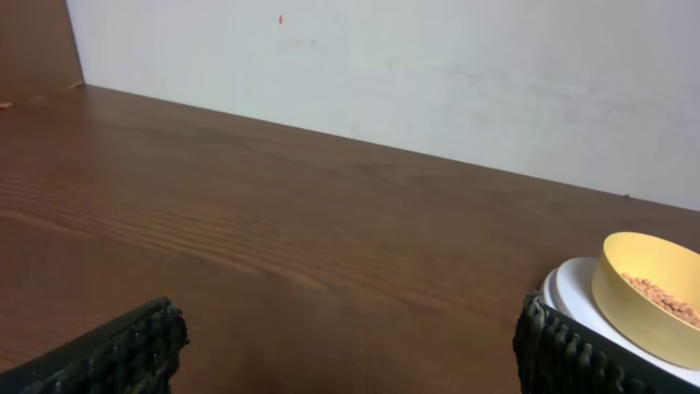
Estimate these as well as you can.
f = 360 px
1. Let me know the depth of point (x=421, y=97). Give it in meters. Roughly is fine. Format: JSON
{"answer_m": 0.56}
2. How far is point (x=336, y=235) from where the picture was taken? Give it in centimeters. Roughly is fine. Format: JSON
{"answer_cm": 38}
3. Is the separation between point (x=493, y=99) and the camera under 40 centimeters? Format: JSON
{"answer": false}
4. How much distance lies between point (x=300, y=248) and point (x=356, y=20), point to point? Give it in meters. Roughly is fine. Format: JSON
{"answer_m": 0.36}
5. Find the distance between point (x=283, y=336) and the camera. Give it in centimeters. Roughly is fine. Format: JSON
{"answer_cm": 27}
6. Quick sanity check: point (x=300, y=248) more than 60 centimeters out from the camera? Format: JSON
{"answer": false}
